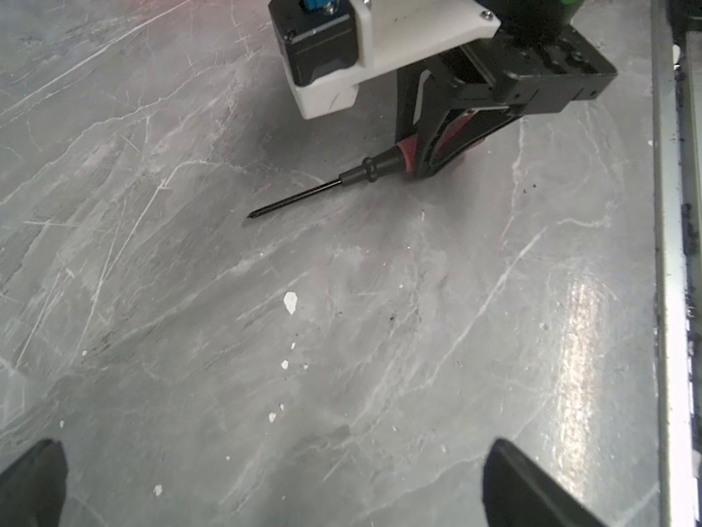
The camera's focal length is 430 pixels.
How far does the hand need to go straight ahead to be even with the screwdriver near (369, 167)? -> 8.1 inches
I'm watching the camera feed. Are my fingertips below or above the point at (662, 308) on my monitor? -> Below
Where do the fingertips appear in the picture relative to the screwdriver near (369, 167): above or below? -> Below
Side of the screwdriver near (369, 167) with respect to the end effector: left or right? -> Right
